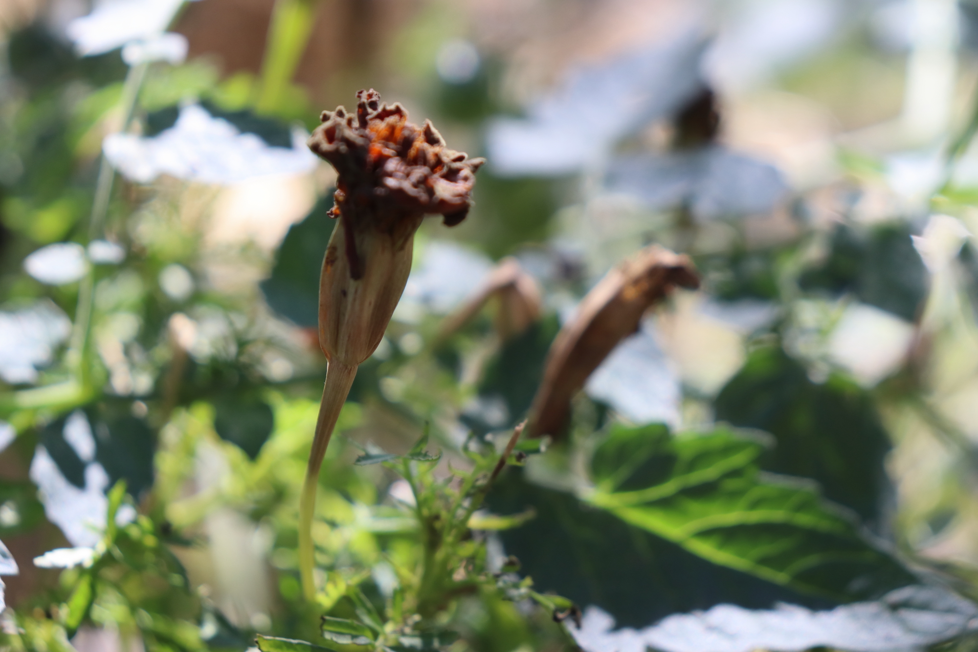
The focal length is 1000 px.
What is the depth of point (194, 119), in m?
0.134
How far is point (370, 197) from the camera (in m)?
0.094
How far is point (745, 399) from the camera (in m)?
0.159
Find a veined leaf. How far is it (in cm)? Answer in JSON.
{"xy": [689, 532], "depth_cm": 13.5}
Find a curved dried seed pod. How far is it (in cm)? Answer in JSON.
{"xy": [603, 329], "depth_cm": 13.3}
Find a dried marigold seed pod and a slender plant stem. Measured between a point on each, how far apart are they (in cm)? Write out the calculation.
Dried marigold seed pod: at (369, 249), depth ~ 9.7 cm
Slender plant stem: at (95, 233), depth ~ 13.4 cm
Difference across the image ~ 4.2 cm
Depth difference = 13.4 - 9.7 = 3.7 cm
Distance = sqrt(difference across the image**2 + depth difference**2) = sqrt(4.2**2 + 3.7**2) = 5.6 cm
